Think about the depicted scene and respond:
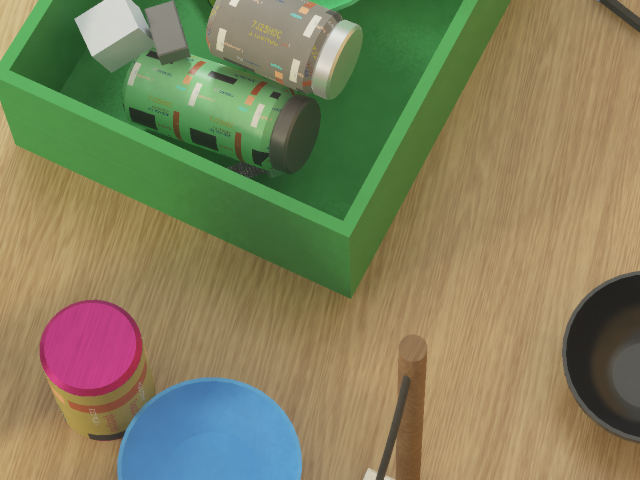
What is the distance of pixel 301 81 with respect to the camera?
1637 mm

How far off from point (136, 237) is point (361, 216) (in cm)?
21.5

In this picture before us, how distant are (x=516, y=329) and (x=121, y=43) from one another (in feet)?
1.225

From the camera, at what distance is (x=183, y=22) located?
1797 millimetres

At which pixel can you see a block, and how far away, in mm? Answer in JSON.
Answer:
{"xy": [115, 32], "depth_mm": 1680}

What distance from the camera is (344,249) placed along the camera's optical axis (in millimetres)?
1616

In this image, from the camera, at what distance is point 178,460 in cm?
164.8

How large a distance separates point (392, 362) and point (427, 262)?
8.7cm

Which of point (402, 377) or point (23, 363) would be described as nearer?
point (402, 377)

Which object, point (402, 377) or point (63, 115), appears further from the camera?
point (63, 115)

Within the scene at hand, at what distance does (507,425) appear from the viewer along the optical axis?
5.437 ft

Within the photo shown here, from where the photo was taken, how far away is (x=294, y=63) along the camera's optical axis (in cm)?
163.0

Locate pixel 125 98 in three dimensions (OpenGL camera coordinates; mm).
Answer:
(-150, 109, -1702)

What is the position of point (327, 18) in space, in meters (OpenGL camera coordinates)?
(0.006, 0.164, -1.634)

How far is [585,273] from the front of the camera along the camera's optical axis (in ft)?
5.592

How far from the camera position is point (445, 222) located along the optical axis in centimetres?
172.4

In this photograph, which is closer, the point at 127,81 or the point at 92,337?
the point at 92,337

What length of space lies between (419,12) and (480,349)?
11.62 inches
